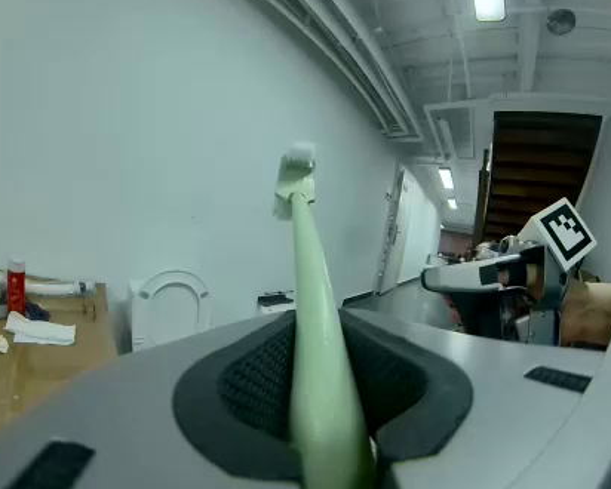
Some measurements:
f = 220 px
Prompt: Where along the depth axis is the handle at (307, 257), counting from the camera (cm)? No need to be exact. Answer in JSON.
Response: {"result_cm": 12}

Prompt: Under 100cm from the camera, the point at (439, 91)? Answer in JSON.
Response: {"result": false}

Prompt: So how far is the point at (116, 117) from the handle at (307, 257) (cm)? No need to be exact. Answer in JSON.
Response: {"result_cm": 113}

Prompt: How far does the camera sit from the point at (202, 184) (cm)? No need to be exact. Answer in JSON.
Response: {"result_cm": 110}

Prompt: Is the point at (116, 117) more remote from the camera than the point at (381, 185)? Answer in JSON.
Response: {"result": false}

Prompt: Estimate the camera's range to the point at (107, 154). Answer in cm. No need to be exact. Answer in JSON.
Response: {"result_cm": 72}

